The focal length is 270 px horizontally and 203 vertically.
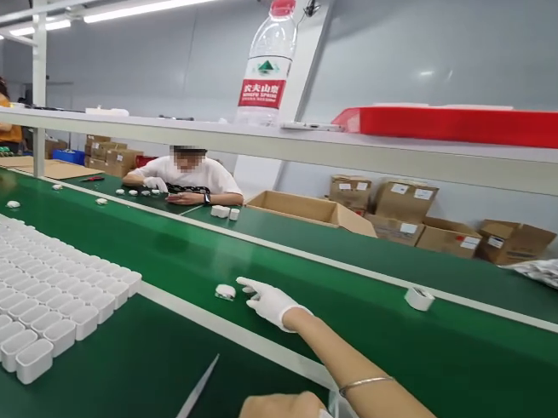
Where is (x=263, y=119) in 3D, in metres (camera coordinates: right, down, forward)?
(-0.019, -0.183, 0.430)

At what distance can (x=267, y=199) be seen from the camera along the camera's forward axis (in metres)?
1.880

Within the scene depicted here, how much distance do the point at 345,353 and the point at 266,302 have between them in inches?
5.64

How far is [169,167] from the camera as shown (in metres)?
1.319

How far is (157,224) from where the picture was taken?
88.3cm

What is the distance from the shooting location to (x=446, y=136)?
39.0cm

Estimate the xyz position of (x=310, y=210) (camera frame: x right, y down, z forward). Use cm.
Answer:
(15.8, 0.4, 180.7)

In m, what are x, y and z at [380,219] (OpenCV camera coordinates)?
(0.957, 0.113, 3.545)

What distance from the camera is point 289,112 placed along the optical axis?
11.234ft

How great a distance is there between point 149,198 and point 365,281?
87.3 centimetres

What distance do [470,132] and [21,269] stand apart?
2.433 ft

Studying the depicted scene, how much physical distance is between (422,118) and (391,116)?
0.028m

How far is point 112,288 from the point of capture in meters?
0.461

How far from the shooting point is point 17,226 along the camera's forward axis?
0.554 meters

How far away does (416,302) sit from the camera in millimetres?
803

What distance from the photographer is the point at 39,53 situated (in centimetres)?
81.2
